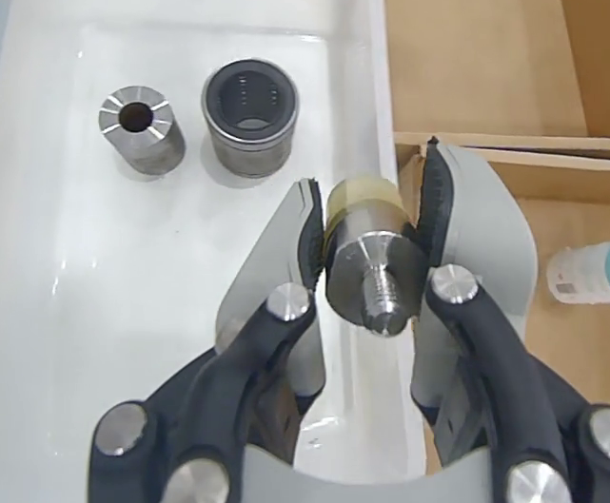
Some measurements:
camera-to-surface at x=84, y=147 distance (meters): 0.307
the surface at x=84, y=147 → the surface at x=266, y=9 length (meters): 0.149
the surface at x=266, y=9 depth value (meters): 0.302
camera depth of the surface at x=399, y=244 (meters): 0.102
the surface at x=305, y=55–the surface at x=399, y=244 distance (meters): 0.264
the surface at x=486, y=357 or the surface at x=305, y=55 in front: surface at x=486, y=357
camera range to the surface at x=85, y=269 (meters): 0.299
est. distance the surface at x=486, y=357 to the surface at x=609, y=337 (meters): 0.308
